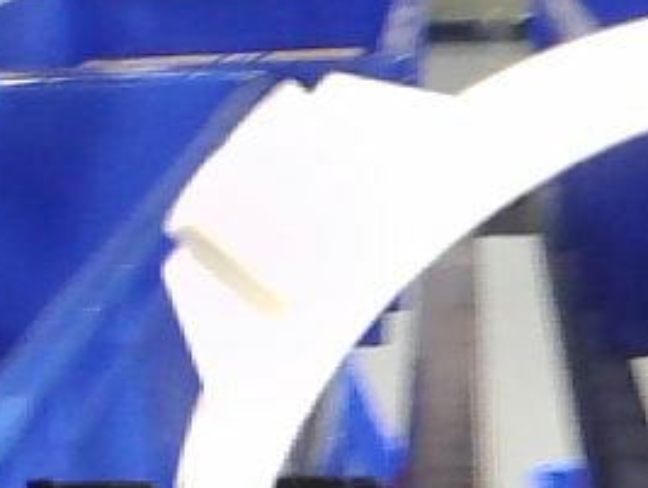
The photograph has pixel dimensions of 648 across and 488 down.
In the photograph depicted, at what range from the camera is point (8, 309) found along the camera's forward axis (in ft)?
2.166

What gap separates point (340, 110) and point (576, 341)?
506 millimetres

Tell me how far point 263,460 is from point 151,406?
0.271 m

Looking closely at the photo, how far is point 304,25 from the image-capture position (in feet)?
3.384

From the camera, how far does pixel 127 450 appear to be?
346 millimetres

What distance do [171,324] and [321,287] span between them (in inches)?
11.72

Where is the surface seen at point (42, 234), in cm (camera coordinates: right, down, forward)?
(-15.4, -0.5, 64.1)

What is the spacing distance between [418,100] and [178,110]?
0.488 m

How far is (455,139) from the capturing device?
0.116 metres

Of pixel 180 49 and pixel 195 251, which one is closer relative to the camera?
pixel 195 251

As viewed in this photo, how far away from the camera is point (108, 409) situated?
318 mm

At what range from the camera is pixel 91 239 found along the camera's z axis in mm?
641

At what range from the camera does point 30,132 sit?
0.623m

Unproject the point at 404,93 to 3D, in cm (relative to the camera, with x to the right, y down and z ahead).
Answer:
(0.9, -1.6, 13.2)

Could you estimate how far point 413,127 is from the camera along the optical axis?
0.120 meters

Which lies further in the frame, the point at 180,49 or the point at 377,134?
the point at 180,49

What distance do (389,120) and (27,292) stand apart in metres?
0.560

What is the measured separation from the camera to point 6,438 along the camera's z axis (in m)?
0.248

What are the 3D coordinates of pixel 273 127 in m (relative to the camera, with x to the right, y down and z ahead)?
(-0.006, -0.013, 0.136)

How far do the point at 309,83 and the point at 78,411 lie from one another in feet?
1.501
